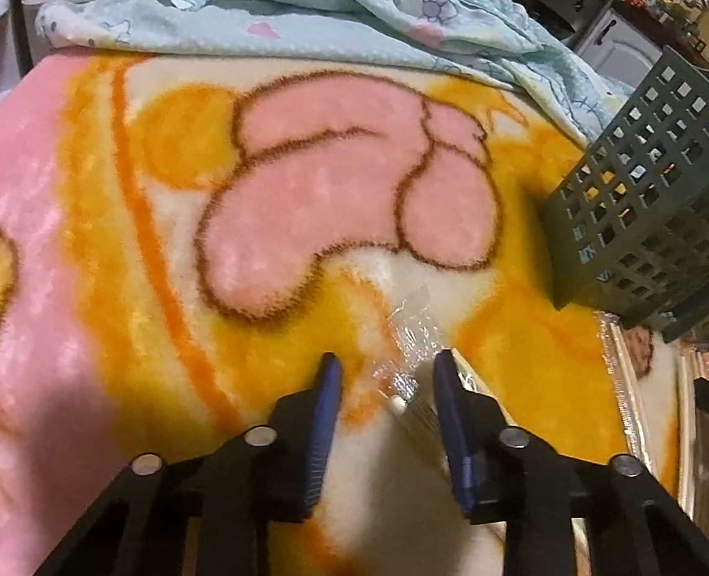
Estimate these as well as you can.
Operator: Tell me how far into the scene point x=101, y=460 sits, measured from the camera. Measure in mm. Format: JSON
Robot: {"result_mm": 85}
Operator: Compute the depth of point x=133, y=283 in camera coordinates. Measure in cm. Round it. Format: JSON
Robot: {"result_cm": 11}
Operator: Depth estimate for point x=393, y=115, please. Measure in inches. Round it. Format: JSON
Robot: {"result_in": 8}
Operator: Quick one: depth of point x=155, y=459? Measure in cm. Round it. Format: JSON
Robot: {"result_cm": 7}
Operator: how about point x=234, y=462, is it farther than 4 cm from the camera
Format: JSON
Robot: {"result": true}
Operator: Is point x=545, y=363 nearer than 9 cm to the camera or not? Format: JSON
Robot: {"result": false}
